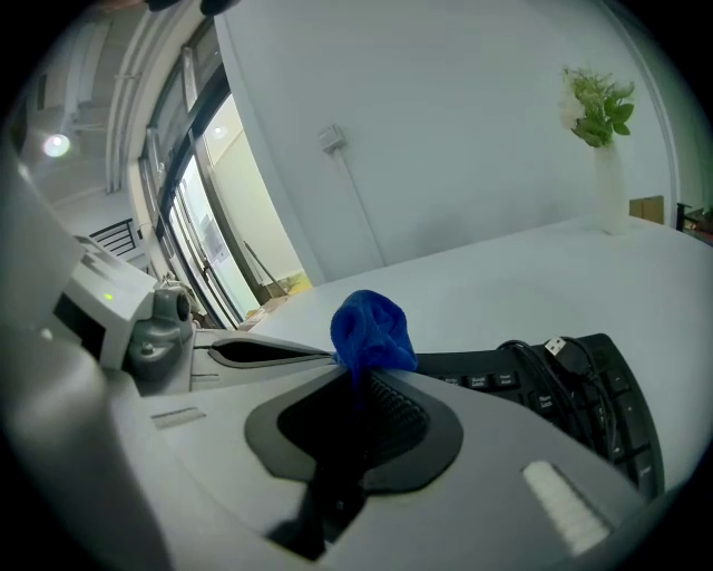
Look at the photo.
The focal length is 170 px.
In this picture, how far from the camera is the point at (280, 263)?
It's about 126.4 centimeters away.
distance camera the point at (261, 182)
Somewhere near 99.0 centimeters.
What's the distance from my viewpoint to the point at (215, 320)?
That's 217.4 centimeters.
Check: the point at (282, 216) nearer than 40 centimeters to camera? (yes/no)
no
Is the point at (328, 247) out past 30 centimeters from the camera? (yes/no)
yes
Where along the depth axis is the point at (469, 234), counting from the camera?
Approximately 51.5 centimeters.
